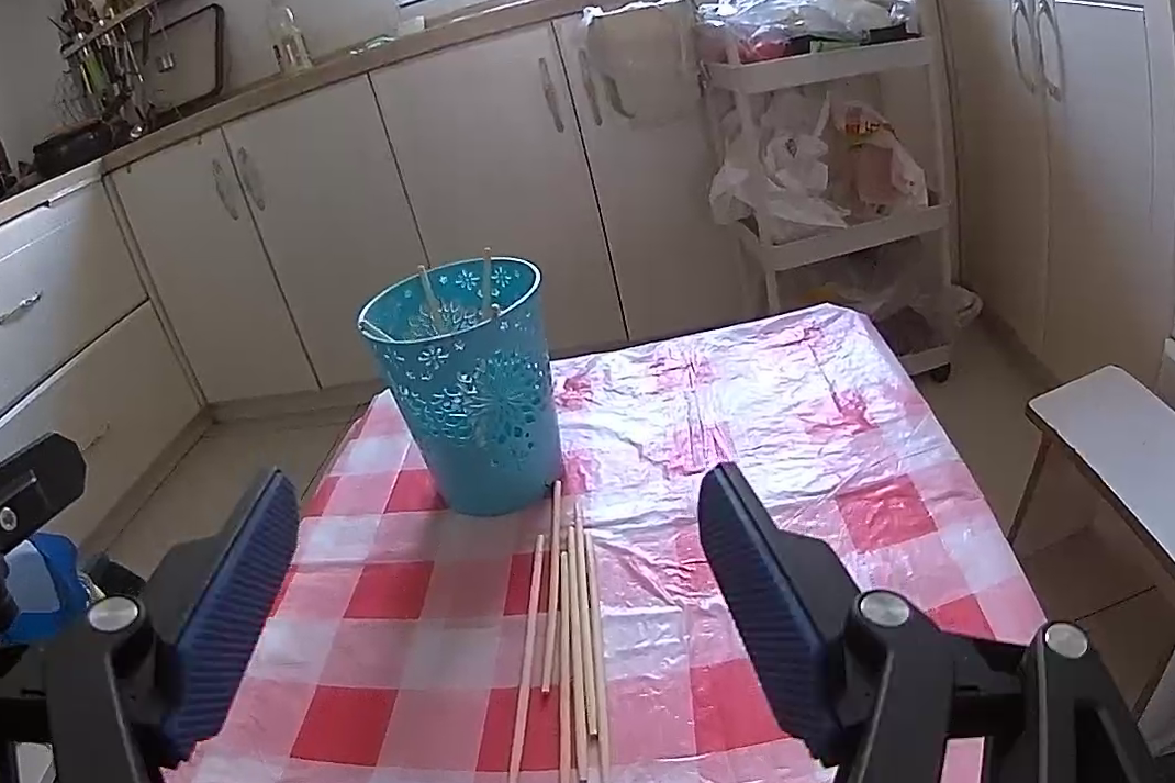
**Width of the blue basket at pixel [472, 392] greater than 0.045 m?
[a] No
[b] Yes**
b

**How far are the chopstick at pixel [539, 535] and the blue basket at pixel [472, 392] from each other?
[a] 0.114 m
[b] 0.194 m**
a

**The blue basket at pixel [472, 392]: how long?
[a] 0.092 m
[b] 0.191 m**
b

